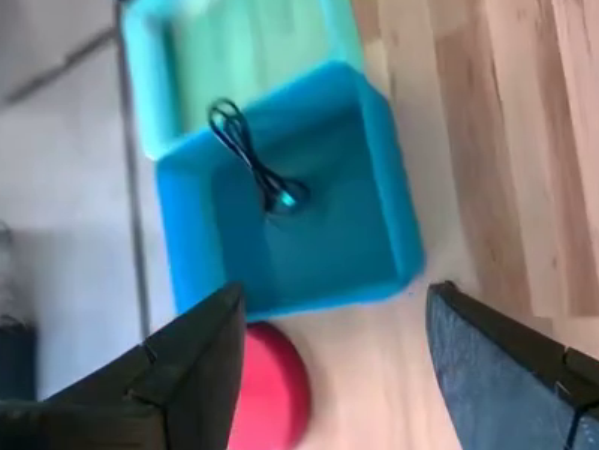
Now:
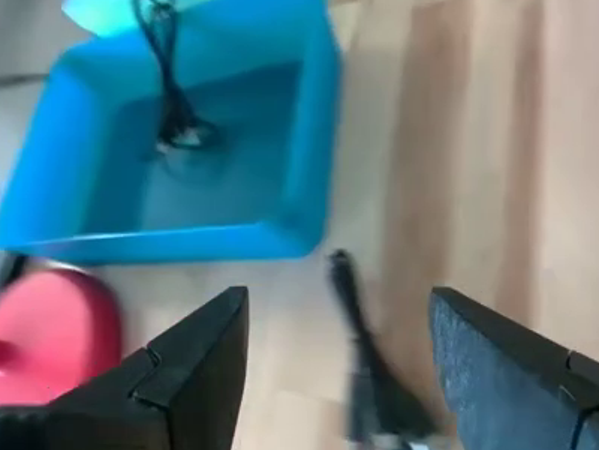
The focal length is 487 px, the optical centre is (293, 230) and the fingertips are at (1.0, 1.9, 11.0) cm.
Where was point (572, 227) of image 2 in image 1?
out of view
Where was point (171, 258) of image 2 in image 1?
[315, 310]
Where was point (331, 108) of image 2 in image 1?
[397, 157]
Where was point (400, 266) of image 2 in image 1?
[491, 278]
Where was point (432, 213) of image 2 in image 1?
[503, 231]
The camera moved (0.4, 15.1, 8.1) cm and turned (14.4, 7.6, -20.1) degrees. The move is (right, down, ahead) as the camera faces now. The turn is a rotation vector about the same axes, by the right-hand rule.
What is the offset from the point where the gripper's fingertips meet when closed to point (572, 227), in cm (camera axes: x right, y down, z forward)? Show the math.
In image 1: out of view, so can't triangulate
Depth by eye ≈ 25.3 cm
Right of the camera ≈ 14.7 cm
Down from the camera ≈ -0.2 cm
Offset = (right, down, depth) - fingertips = (14.7, -0.2, 25.3) - (1.0, 1.9, 11.0) = (13.7, -2.1, 14.3) cm
Would closing now pinch that exact spot? no
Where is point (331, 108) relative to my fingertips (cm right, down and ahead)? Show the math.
In image 1: (397, 157)
Lens distortion: small
Corrected for the turn = (397, 157) rotated by (-14.4, -7.6, 20.1) degrees = (329, 306)
Shift in y = 306 - 108 = 198 px
Pixels from centre = 306 - 230 = 76 px
Depth = (focal length · move down - pixels from centre · move ahead) / shift = (487 · 15.1 - 76 · 8.1) / 198 = (7353.7 - 615.6) / 198 = 6738.1 / 198 = 34.0 cm
Right of the camera = (x - centre x) · depth / focal length = (331 - 293) · 34.0 / 487 = 2.7 cm
Down from the camera = (y - centre y) · depth / focal length = (108 - 230) · 34.0 / 487 = -8.5 cm
Offset = (right, down, depth) - fingertips = (2.7, -8.5, 34.0) - (1.0, 1.9, 11.0) = (1.7, -10.4, 23.0) cm
Would closing now pinch that exact spot? no
